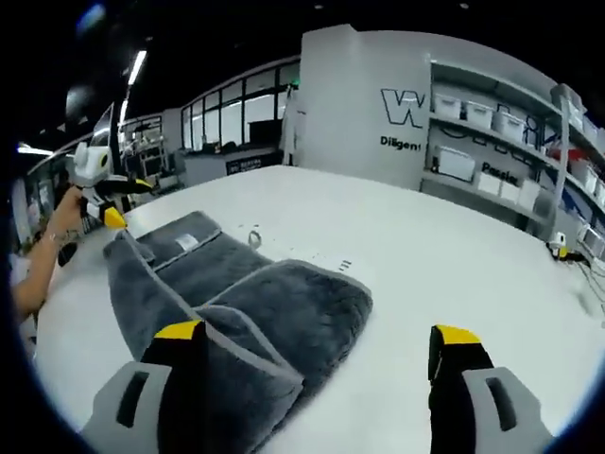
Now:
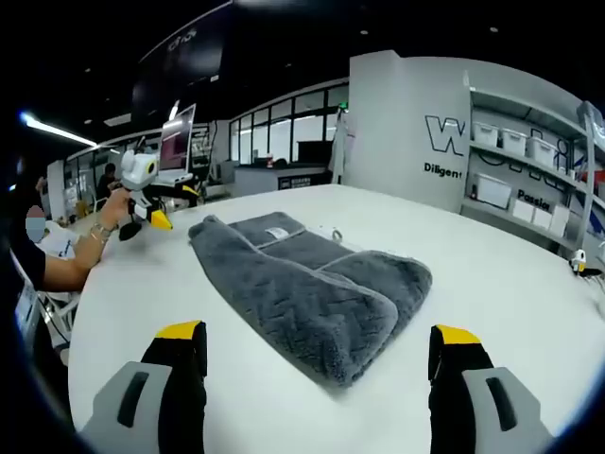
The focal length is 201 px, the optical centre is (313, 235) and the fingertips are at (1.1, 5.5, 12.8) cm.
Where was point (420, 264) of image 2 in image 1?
[354, 283]
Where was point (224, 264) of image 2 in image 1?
[121, 297]
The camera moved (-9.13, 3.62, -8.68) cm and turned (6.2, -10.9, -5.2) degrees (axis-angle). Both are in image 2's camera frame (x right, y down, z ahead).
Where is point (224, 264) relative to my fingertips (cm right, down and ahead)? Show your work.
In image 1: (121, 297)
Lens distortion: too large to triangulate
Depth ≈ 28.0 cm
Right of the camera ≈ -13.4 cm
Down from the camera ≈ 4.3 cm
Offset = (right, down, depth) - fingertips = (-13.4, 4.3, 28.0) - (1.1, 5.5, 12.8) = (-14.5, -1.2, 15.2) cm
Between the fingers? no
